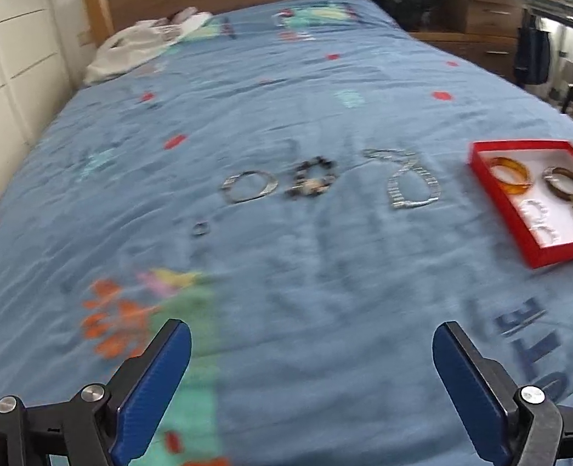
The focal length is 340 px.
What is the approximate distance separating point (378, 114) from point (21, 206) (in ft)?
2.462

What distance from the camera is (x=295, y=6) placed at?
128.5cm

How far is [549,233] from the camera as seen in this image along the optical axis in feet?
1.071

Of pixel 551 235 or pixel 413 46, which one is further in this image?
pixel 413 46

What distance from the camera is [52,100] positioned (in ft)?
4.565

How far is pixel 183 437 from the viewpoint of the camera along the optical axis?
0.240m

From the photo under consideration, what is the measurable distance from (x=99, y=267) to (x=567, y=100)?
5.197 ft

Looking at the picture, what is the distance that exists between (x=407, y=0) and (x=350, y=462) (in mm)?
1912

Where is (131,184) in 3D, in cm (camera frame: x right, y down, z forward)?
(-25.4, -7.8, 50.5)

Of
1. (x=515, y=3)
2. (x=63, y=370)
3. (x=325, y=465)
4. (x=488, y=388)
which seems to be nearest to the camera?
(x=488, y=388)

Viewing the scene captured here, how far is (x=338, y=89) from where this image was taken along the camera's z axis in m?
0.683

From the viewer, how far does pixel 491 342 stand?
9.98 inches

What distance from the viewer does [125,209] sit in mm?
456

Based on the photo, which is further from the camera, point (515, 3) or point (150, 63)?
point (515, 3)

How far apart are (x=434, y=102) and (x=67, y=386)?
2.482ft

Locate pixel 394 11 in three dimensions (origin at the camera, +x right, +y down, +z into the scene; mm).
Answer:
(546, -1165, 1427)

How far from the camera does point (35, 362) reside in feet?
0.978

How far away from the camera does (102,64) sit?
1202 mm

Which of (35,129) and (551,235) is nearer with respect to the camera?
(551,235)

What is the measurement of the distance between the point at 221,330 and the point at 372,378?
146 millimetres

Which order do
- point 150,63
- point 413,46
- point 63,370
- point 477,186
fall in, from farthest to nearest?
point 150,63 > point 413,46 > point 477,186 > point 63,370

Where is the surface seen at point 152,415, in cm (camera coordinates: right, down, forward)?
(-3.7, 4.9, 7.7)

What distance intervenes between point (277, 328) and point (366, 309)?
0.085 m
